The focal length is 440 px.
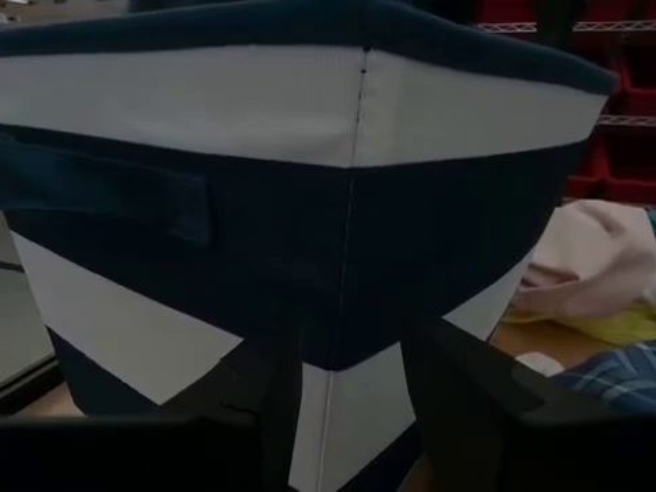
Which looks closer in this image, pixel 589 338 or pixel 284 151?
pixel 284 151

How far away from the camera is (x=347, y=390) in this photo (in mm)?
126

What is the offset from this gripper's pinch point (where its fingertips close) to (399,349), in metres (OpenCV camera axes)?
(0.015, 0.012, 0.031)

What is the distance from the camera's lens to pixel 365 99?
0.096 metres

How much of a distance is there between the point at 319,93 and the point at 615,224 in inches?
18.43

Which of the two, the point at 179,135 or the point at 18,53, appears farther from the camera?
the point at 18,53

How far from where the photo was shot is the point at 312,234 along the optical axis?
0.109m

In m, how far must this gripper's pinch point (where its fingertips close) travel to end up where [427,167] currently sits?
0.046

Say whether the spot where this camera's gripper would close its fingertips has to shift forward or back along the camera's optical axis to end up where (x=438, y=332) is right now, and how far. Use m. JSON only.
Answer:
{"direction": "back", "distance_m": 0.020}

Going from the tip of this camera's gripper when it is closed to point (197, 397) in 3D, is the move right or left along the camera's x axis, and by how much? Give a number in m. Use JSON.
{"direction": "left", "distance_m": 0.026}

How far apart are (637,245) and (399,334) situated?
0.408 meters

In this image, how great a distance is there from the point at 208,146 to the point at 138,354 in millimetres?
115

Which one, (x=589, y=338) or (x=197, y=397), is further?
(x=589, y=338)

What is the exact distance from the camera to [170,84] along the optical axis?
0.396 feet

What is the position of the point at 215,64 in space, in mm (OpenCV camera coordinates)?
(-28, -45, 110)

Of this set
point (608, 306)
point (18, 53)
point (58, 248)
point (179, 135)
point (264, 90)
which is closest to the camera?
point (264, 90)

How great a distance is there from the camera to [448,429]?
0.265ft

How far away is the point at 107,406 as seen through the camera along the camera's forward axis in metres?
0.227

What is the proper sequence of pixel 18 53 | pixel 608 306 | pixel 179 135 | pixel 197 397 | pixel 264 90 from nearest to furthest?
pixel 197 397
pixel 264 90
pixel 179 135
pixel 18 53
pixel 608 306

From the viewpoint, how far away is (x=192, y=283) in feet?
0.492

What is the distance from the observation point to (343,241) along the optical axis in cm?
10.6

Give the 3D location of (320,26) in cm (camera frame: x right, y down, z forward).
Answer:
(-0.2, -4.6, 9.2)

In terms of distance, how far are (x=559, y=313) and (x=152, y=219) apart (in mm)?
444

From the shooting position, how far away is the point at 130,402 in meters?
0.211

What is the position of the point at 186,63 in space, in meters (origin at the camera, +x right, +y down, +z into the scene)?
(-0.037, -0.048, 0.115)

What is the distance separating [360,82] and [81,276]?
16.0cm

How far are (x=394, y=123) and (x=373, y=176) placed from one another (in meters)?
0.013
